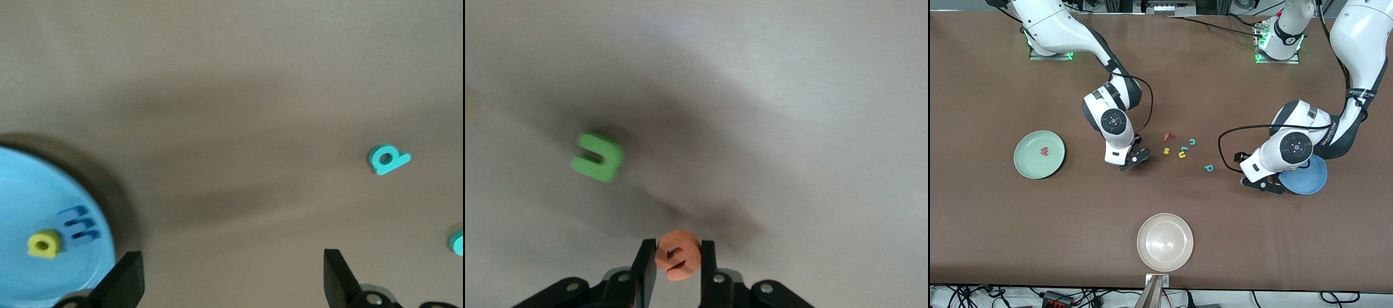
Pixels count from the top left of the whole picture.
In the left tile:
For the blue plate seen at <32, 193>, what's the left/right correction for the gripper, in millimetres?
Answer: 190 millimetres to the left
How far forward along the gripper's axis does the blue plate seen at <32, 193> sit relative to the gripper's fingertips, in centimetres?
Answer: ~10.8 centimetres
